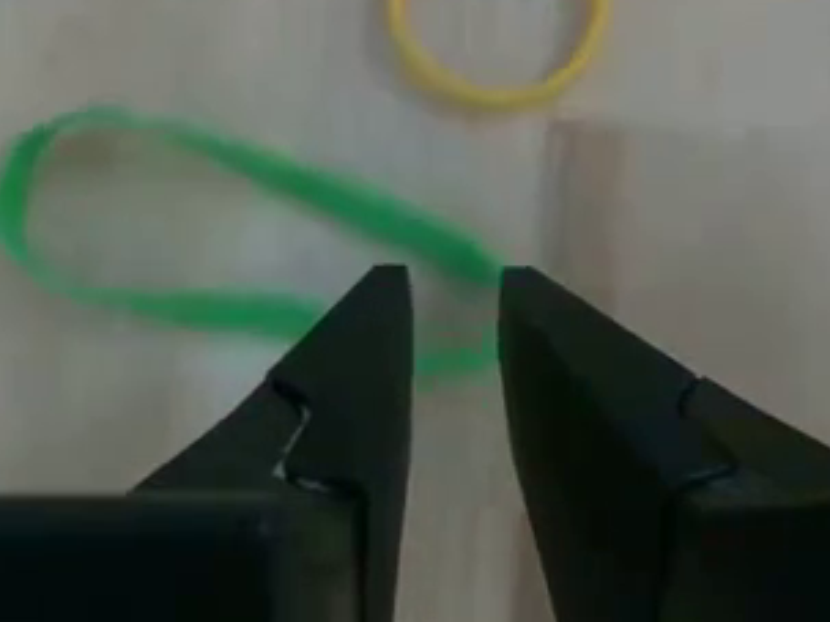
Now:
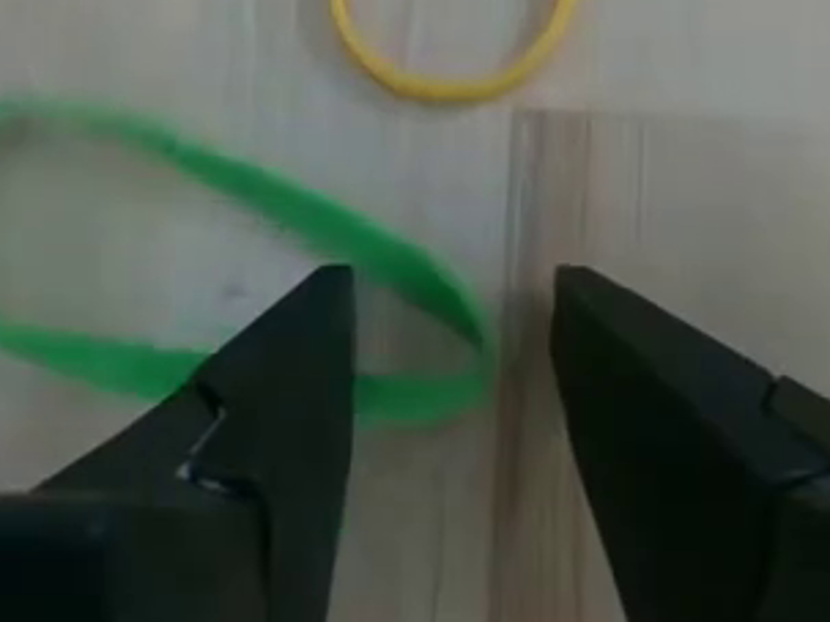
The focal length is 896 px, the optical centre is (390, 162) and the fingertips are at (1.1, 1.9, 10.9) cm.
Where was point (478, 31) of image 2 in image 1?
[521, 45]
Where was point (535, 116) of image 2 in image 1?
[569, 126]
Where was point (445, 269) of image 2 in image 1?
[486, 256]
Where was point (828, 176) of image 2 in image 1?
[822, 185]
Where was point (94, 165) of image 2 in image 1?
[166, 166]
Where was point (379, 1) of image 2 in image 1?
[435, 18]
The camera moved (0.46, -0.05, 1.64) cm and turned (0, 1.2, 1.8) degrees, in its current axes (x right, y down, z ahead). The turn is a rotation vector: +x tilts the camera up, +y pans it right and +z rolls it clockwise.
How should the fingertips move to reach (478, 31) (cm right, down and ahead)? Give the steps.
Same point in image 1: (521, 45)
Lens distortion: small
With the camera's turn undone = (521, 45) rotated by (0, -1.2, -1.8) degrees = (498, 42)
Disparity in x = 498 - 478 = 20 px
Pixels from centre = 498 - 390 = 108 px
Depth = (focal length * move right - pixels from centre * move ahead) / disparity = (896 * 0.46 - 108 * 1.64) / 20 = (412.16 - 177.12) / 20 = 235.04 / 20 = 11.8 cm
Right of the camera = (x - centre x) * depth / focal length = (478 - 390) * 11.8 / 896 = 1.2 cm
Down from the camera = (y - centre y) * depth / focal length = (31 - 162) * 11.8 / 896 = -1.7 cm
Offset = (right, down, depth) - fingertips = (1.2, -1.7, 11.8) - (1.1, 1.9, 10.9) = (0.1, -3.6, 0.9) cm
Between the fingers? no
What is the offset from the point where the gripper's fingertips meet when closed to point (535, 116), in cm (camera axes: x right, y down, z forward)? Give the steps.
Same point in image 1: (569, 126)
Lens distortion: small
With the camera's turn undone = (569, 126) rotated by (0, -1.2, -1.8) degrees = (548, 121)
Disparity in x = 548 - 535 = 13 px
Pixels from centre = 548 - 390 = 158 px
Depth = (focal length * move right - pixels from centre * move ahead) / disparity = (896 * 0.46 - 158 * 1.64) / 13 = (412.16 - 259.12) / 13 = 153.04 / 13 = 11.8 cm
Right of the camera = (x - centre x) * depth / focal length = (535 - 390) * 11.8 / 896 = 1.9 cm
Down from the camera = (y - centre y) * depth / focal length = (116 - 162) * 11.8 / 896 = -0.6 cm
Offset = (right, down, depth) - fingertips = (1.9, -0.6, 11.8) - (1.1, 1.9, 10.9) = (0.8, -2.5, 0.9) cm
Between the fingers? no
